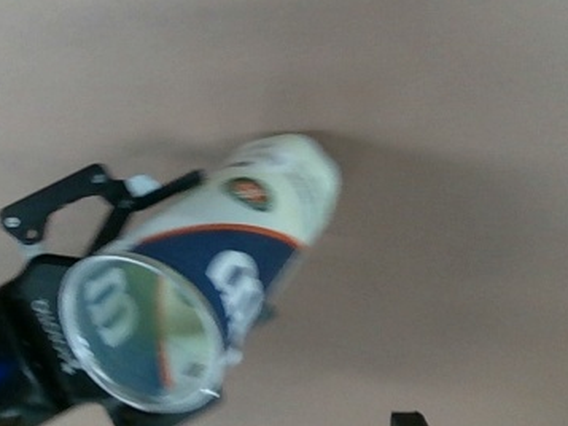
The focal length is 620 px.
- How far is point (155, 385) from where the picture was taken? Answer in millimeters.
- 272 millimeters.
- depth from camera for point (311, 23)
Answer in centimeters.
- 39.4 centimeters.
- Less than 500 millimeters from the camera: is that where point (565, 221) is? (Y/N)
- Y.
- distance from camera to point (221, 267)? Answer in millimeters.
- 268 millimeters.
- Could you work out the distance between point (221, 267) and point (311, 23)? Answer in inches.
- 7.8 inches.
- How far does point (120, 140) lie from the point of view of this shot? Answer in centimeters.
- 47.3 centimeters.
